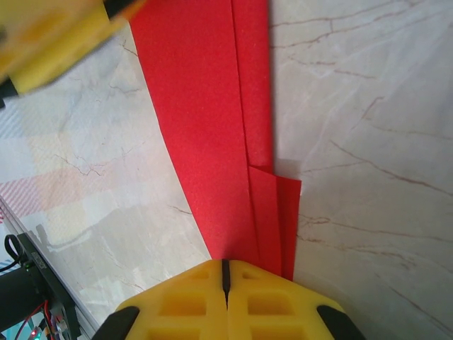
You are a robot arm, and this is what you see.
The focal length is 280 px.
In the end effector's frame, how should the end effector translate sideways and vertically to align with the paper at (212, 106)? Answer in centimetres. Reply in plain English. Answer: The alignment correction needed for the paper at (212, 106) in the gripper's frame is 0.4cm to the left and 5.4cm up.
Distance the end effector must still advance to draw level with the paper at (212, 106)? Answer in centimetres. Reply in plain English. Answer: To be level with the paper at (212, 106), the gripper must still advance 1.0cm.
